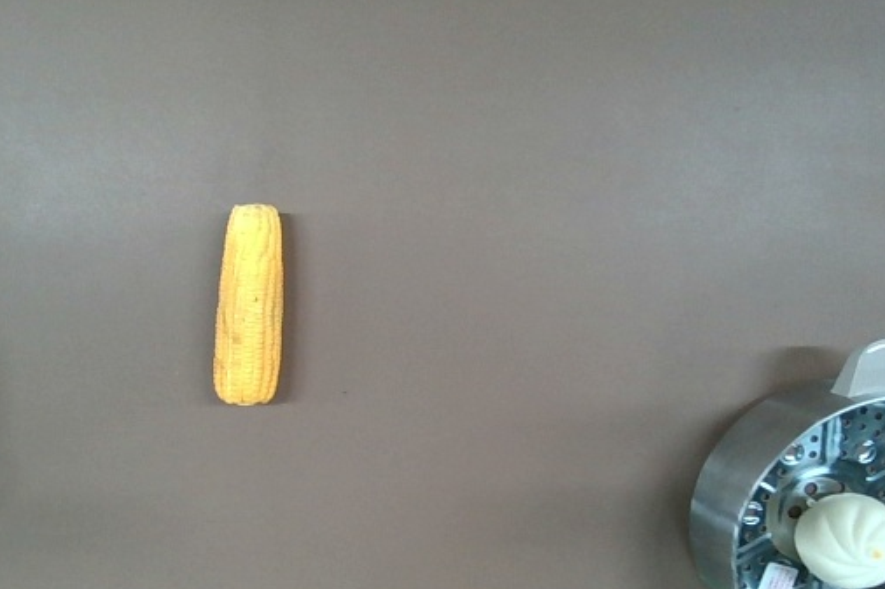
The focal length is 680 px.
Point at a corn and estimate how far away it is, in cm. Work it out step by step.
Location: (252, 278)
Opposite edges: (245, 404), (253, 205)
Size in the image = √((253 − 245)² + (404 − 205)²) = 199 px
Physical size ≈ 15.2 cm
Distance = focal length × physical size / size in the image = 680 × 15.2 / 199 = 51.9 cm
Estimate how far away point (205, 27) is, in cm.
52.4
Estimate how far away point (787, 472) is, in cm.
57.1
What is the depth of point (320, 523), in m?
0.586
